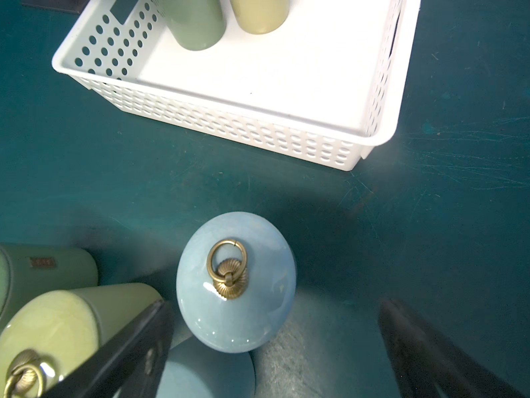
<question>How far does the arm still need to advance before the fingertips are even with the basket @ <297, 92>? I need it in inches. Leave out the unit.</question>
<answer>10</answer>
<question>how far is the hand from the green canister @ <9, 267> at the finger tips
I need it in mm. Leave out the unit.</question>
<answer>220</answer>
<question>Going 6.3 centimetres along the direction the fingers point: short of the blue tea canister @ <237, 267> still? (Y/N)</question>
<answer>N.</answer>
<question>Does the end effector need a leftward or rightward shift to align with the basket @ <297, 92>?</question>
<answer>right</answer>
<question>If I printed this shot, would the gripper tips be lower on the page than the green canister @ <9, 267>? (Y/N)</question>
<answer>Y.</answer>
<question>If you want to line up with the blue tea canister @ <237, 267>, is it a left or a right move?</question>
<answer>left</answer>
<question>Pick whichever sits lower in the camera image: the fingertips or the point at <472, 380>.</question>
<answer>The point at <472, 380>.</answer>
